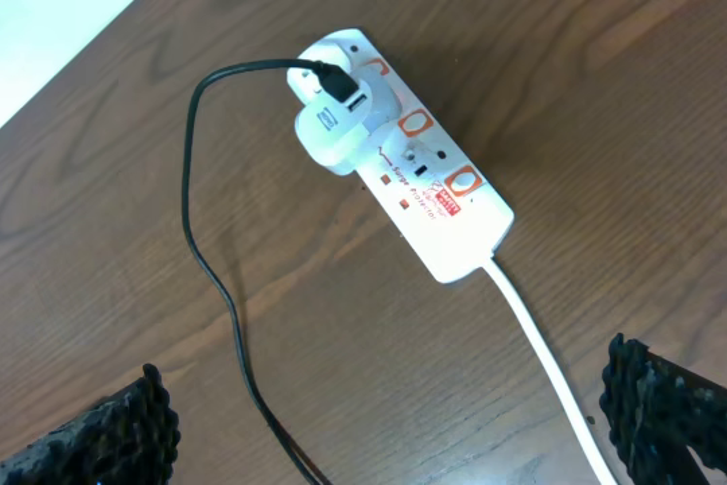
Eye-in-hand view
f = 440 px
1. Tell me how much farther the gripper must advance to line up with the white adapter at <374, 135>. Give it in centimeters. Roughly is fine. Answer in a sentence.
The white adapter at <374, 135> lies ahead of the gripper tips, along the gripper axis, by 22 cm.
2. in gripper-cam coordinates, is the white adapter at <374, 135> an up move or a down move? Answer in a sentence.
In the gripper's camera frame, the direction toward the white adapter at <374, 135> is up.
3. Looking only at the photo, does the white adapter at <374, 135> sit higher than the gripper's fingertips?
Yes.
